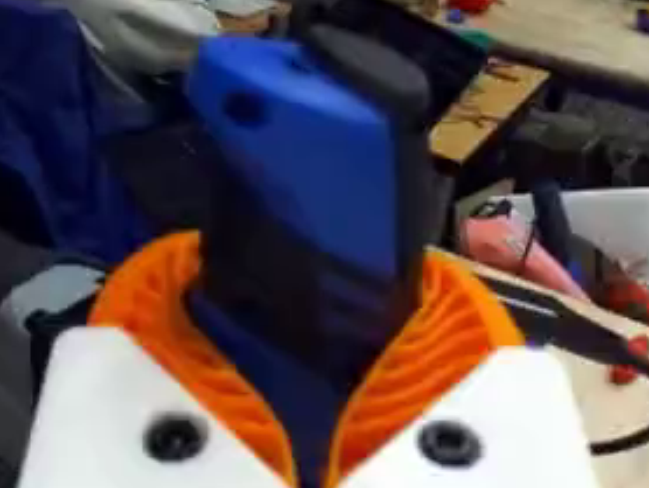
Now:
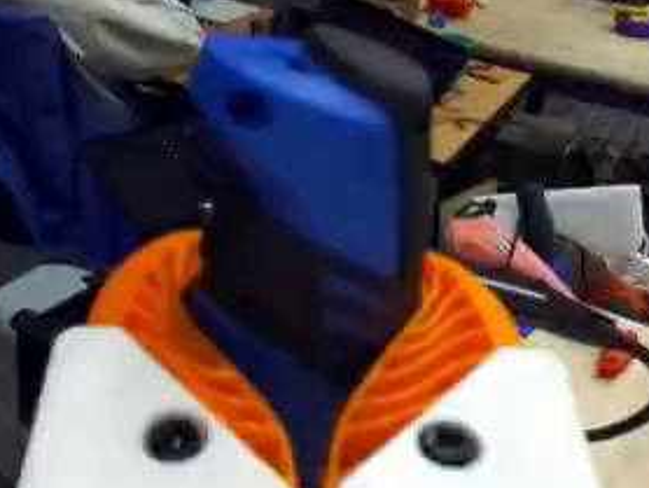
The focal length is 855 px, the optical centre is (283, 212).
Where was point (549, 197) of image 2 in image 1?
[565, 198]
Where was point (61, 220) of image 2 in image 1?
[79, 211]
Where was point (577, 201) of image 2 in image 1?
[593, 203]
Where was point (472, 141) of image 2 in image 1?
[489, 139]
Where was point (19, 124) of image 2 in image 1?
[37, 117]
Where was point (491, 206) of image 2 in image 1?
[506, 206]
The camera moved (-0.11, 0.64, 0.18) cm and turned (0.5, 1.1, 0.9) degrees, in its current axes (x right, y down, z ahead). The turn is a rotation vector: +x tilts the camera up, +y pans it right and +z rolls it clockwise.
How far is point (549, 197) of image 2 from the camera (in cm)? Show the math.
In image 1: (565, 198)
Lens distortion: small
With the camera's turn undone = (565, 198) rotated by (-0.5, -1.1, -0.9) degrees = (547, 201)
Shift in y = 201 − 197 = 4 px, too small to triangulate
Depth by eye ≈ 108.3 cm
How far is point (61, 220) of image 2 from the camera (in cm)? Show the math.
In image 1: (79, 211)
Lens distortion: small
With the camera's turn undone = (79, 211) rotated by (-0.5, -1.1, -0.9) degrees = (62, 222)
Shift in y = 222 − 220 = 2 px, too small to triangulate
Depth by eye ≈ 151.0 cm
